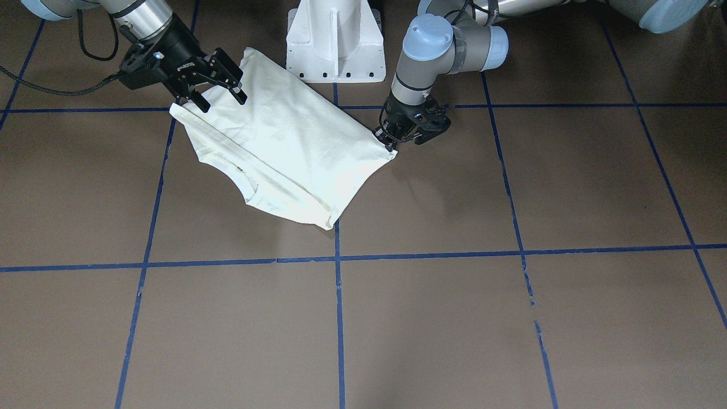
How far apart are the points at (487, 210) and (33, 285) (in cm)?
95.8
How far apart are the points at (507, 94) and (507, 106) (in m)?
0.045
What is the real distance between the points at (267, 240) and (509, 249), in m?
0.529
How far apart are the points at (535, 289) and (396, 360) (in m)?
0.329
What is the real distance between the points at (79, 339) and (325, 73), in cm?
79.4
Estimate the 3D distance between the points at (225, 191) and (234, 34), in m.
0.485
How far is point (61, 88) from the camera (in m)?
0.981
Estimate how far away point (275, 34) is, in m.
1.090
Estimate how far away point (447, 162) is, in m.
0.951
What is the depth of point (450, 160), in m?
0.954
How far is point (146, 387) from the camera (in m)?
0.719
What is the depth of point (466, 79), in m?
1.063
